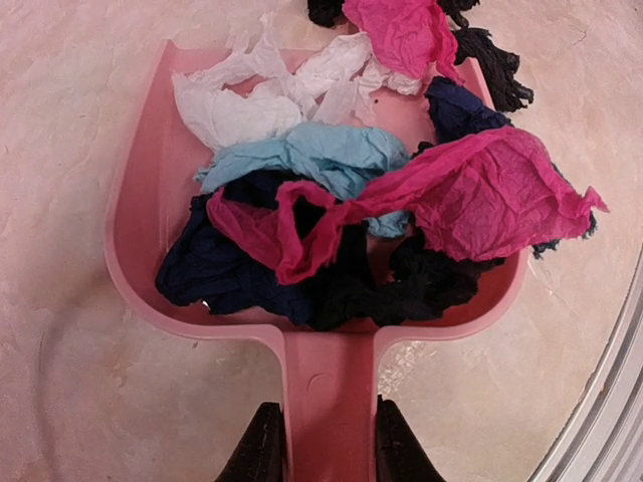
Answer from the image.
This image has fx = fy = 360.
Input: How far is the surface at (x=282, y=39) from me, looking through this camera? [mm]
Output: 145 millimeters.
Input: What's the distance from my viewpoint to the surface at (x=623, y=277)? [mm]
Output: 145 millimeters.
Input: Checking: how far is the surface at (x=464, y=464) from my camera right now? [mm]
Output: 122 millimeters.
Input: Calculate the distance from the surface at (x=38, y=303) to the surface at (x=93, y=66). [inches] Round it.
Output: 5 inches.
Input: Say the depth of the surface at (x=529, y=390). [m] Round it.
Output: 0.13 meters.
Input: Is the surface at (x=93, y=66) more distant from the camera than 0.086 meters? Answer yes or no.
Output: Yes.
